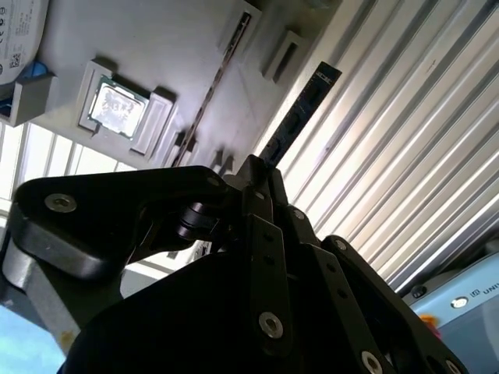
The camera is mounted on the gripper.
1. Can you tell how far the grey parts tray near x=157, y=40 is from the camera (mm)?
219
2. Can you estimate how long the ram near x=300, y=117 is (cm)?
5.2
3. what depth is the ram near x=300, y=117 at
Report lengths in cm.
13.6
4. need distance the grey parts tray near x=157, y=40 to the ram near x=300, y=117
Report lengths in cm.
14.2
